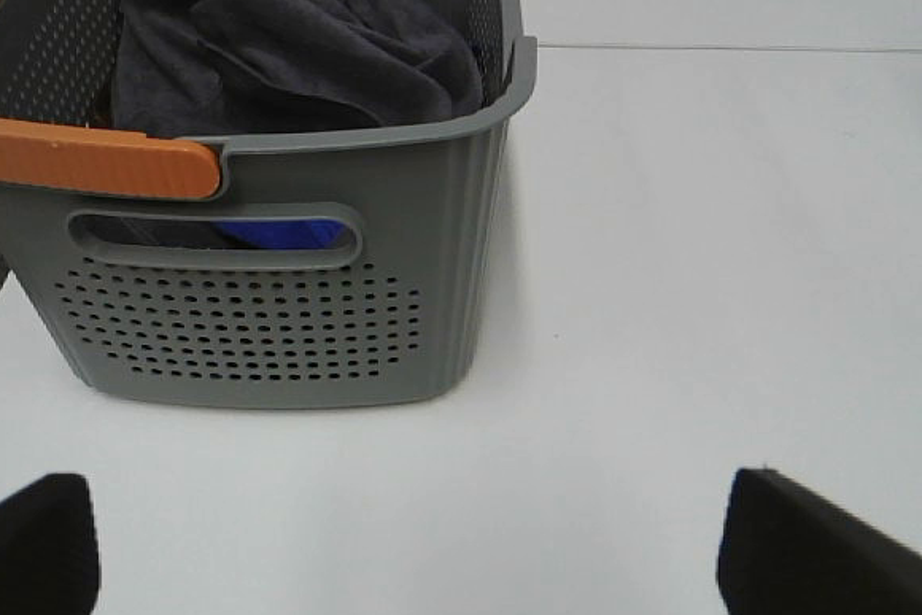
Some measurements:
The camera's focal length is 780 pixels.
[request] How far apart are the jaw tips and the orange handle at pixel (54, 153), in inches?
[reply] 9.2 inches
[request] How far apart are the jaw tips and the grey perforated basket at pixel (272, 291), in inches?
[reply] 9.7 inches
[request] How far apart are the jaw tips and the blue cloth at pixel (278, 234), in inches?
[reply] 10.1 inches
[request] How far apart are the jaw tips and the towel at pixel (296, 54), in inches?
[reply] 17.5 inches
